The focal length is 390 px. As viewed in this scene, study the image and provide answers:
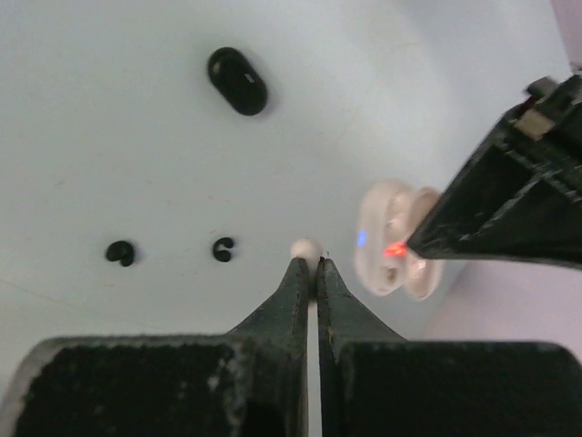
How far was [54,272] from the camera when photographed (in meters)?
0.356

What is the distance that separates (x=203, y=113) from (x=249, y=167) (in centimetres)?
7.4

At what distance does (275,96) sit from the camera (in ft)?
1.312

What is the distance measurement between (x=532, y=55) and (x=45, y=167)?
66.4cm

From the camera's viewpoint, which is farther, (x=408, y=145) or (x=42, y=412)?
(x=408, y=145)

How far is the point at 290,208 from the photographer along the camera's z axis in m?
0.458

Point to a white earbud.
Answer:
(306, 248)

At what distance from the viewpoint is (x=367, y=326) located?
82 mm

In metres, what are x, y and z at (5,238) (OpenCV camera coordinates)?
(-0.232, 0.016, 0.329)

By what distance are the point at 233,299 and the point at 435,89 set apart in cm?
37.2

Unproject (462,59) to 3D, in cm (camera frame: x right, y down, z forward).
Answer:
(23.1, -21.4, 51.1)

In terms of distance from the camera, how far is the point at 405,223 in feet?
0.651

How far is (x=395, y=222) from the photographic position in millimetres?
200

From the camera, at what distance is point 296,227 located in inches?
18.54

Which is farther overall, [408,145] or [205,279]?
[408,145]

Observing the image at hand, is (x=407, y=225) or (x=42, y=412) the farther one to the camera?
(x=407, y=225)

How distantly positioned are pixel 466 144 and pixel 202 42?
0.415m

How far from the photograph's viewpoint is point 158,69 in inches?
13.38
